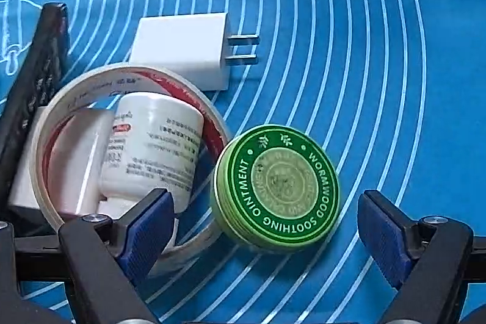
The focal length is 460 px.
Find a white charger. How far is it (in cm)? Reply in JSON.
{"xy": [191, 47], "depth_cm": 21.9}
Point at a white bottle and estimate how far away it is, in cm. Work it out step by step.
Location: (154, 141)
Edges: (105, 149), (195, 165)
Apparent size = √((195 − 105)² + (165 − 149)²) = 91 px
Physical size ≈ 3.7 cm
Depth = focal length × physical size ÷ apparent size = 460 × 3.7 ÷ 91 = 18.7 cm
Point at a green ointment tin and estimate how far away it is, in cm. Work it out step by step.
Location: (276, 185)
Edges: (213, 179), (339, 197)
Apparent size = √((339 − 213)² + (197 − 179)²) = 127 px
Physical size ≈ 5.1 cm
Depth = focal length × physical size ÷ apparent size = 460 × 5.1 ÷ 127 = 18.5 cm
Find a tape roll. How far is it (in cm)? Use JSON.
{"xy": [120, 77], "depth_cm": 18.9}
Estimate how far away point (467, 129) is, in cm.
20.8
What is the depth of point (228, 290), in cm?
17.7
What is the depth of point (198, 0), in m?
0.27
